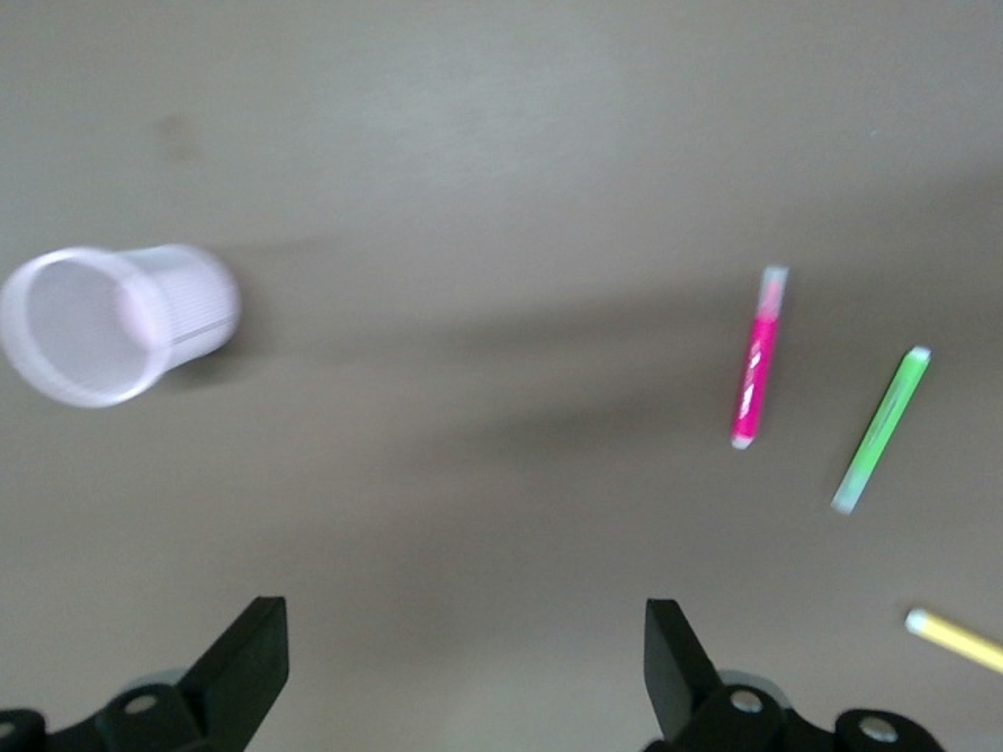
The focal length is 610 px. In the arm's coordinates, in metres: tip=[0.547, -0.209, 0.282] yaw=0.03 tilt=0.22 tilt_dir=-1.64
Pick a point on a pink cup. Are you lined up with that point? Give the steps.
Pink cup: pixel (118, 320)
Going straight down, the gripper lands at: (499, 347)
Offset right in the picture ≈ -0.268 m
Offset up in the picture ≈ 0.027 m
Picture right, in the arm's axes = (cos(yaw), sin(yaw)) = (cos(0.03), sin(0.03)) = (1.000, 0.030)
Picture up, in the arm's axes = (-sin(yaw), cos(yaw)) = (-0.030, 1.000)
Move = offset right × picture right + offset up × picture up = -0.268 × (1.000, 0.030) + 0.027 × (-0.030, 1.000) = (-0.269, 0.019) m
Goal = tip + move = (0.547, -0.209) + (-0.269, 0.019) = (0.278, -0.190) m
Distance to move = √((-0.269)² + 0.019²) = 0.270 m
Lined up (within 0.02 m)? 0.270 ≥ 0.02, so no
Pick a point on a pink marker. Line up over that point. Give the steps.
Pink marker: pixel (757, 376)
Going straight down, the gripper lands at: (499, 347)
Offset right in the picture ≈ 0.185 m
Offset up in the picture ≈ -0.023 m
Picture right, in the arm's axes = (cos(yaw), sin(yaw)) = (cos(0.03), sin(0.03)) = (1.000, 0.030)
Picture up, in the arm's axes = (-sin(yaw), cos(yaw)) = (-0.030, 1.000)
Move = offset right × picture right + offset up × picture up = 0.185 × (1.000, 0.030) + (-0.023) × (-0.030, 1.000) = (0.186, -0.017) m
Goal = tip + move = (0.547, -0.209) + (0.186, -0.017) = (0.733, -0.226) m
Distance to move = √(0.186² + (-0.017)²) = 0.187 m
Already lined up (within 0.02 m)? 0.187 ≥ 0.02, so no
